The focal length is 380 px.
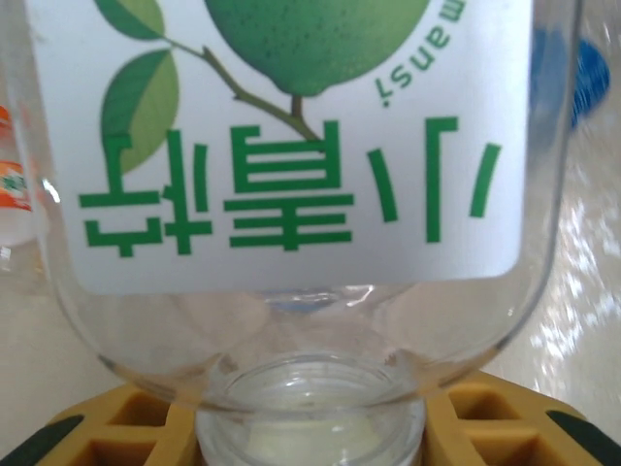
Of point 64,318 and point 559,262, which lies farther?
point 64,318

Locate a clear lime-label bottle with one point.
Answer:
[291, 320]

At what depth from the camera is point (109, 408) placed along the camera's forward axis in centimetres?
6.2

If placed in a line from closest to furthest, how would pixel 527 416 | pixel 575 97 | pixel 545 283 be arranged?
pixel 527 416
pixel 575 97
pixel 545 283

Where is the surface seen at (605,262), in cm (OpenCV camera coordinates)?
(18.0, 1.9, 22.5)

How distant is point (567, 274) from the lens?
0.227 metres

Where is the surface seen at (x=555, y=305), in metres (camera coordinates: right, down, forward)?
(0.148, 0.045, 0.223)

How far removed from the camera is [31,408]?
0.879 feet

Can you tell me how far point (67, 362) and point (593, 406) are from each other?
1.111 feet

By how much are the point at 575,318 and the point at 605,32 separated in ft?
0.645

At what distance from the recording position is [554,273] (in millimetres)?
228

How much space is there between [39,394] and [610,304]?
381 millimetres

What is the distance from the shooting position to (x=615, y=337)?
213 millimetres

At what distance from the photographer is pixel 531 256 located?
0.232 m

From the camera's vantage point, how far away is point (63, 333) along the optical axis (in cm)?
28.0

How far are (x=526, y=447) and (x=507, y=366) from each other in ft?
0.648

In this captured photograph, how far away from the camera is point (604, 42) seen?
25.4 cm

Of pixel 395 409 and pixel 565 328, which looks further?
pixel 565 328
